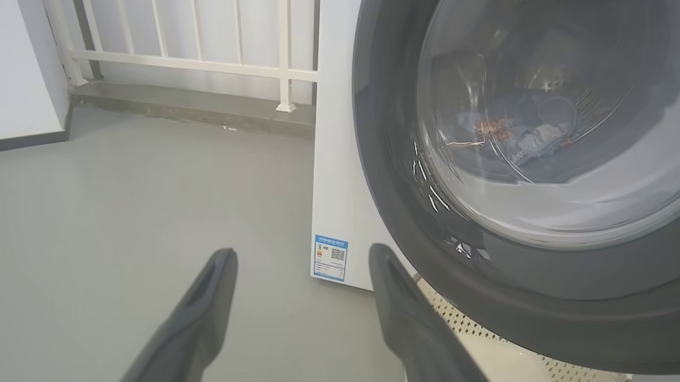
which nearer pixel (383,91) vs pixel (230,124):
pixel (383,91)
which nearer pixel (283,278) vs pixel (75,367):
pixel (75,367)
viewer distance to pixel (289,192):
109.3 cm
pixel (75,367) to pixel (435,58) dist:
75.3 cm
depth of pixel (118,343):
56.4 cm
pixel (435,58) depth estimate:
50.0 cm
